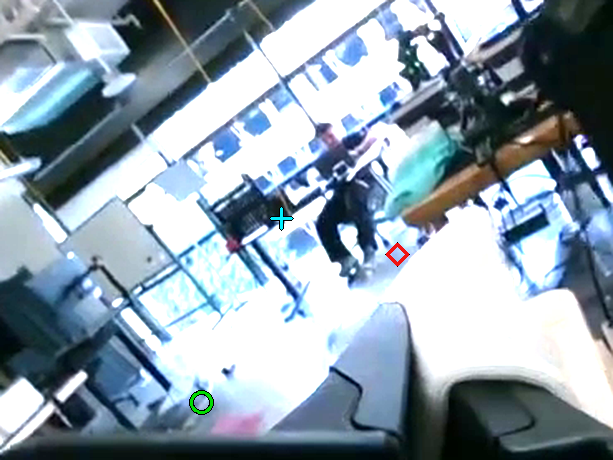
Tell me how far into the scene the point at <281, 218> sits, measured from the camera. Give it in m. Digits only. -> 4.37
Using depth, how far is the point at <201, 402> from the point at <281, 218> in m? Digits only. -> 1.53
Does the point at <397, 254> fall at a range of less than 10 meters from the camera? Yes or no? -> Yes.
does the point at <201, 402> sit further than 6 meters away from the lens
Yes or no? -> No.
